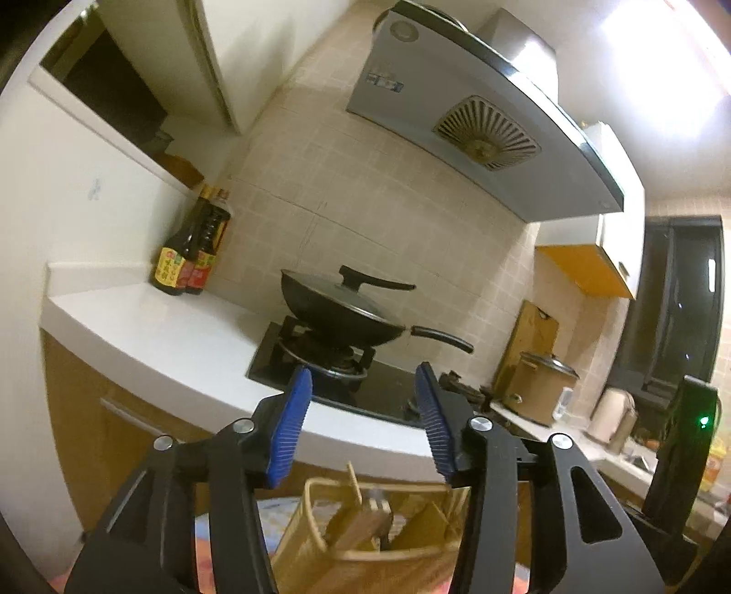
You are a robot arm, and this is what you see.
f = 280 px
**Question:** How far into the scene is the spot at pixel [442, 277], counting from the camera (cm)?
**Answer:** 100.2 centimetres

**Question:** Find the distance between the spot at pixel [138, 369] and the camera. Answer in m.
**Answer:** 0.249 metres

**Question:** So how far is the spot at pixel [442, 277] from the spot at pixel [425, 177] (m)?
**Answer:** 0.378 metres

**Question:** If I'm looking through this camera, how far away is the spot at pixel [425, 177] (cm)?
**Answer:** 94.2 centimetres

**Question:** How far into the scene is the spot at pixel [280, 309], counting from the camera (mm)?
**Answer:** 871 millimetres

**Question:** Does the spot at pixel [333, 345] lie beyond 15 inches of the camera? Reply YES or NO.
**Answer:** YES

